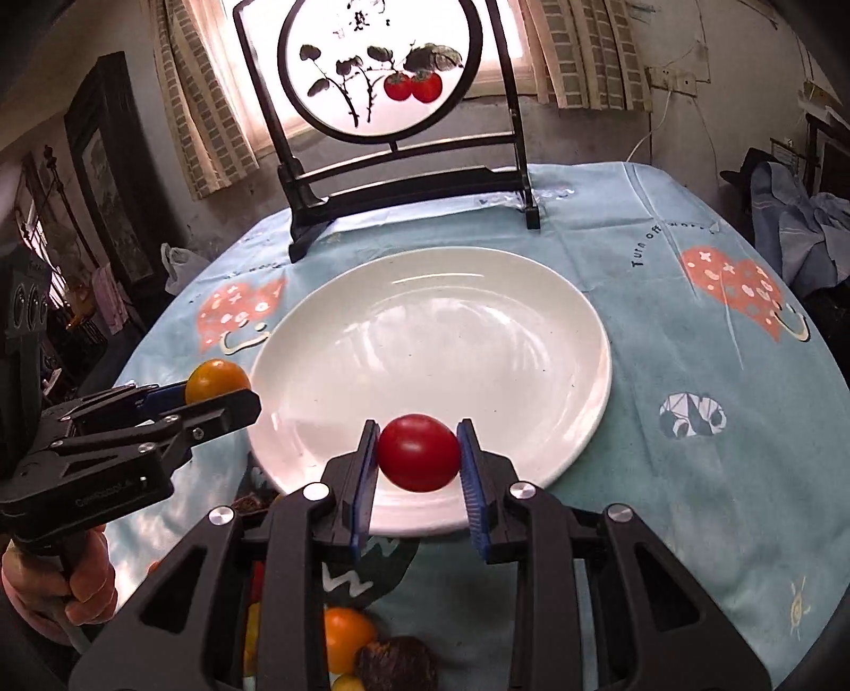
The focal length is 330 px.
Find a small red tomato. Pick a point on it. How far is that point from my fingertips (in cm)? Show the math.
Where the fingertips would meet: at (423, 437), depth ≈ 12.9 cm
Small red tomato: at (419, 451), depth ≈ 9.9 cm
Ahead = object depth − fingertip depth = 9.9 − 12.9 = -3.0 cm
Right of the fingertips ≈ -0.2 cm
Down from the fingertips ≈ -0.4 cm
Total distance = √(ahead² + right² + down²) = √((-3.0)² + (-0.2)² + (-0.4)²) = 3.0 cm
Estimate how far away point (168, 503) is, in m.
0.197
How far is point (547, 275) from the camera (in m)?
0.247
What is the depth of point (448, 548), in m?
0.149
